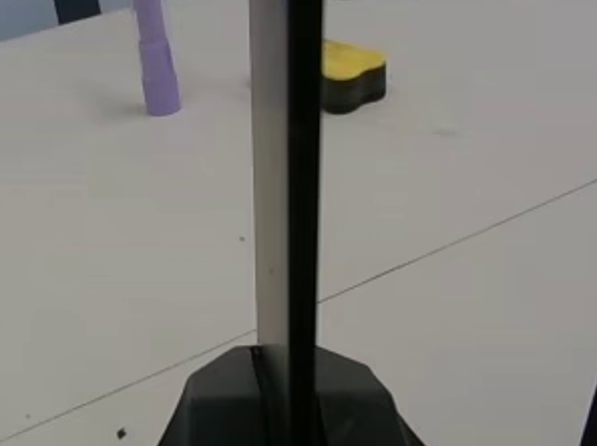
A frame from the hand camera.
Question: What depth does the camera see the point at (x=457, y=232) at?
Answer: around 305 mm

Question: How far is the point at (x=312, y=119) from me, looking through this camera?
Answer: around 63 mm

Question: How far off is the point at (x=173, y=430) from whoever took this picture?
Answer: around 72 mm

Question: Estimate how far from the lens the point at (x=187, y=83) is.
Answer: around 472 mm

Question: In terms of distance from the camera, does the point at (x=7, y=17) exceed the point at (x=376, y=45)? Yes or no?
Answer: yes

